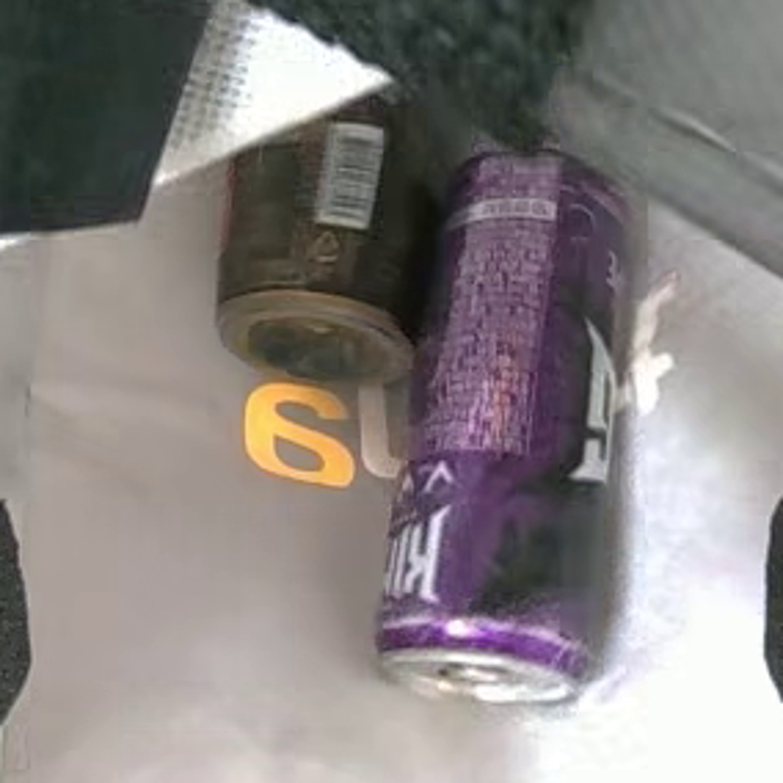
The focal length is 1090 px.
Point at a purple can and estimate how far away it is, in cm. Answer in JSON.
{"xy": [511, 420], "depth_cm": 28.2}
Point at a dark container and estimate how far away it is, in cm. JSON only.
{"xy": [315, 255], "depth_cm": 31.2}
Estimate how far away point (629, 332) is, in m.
0.316
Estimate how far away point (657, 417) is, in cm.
30.9
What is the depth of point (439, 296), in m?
0.308
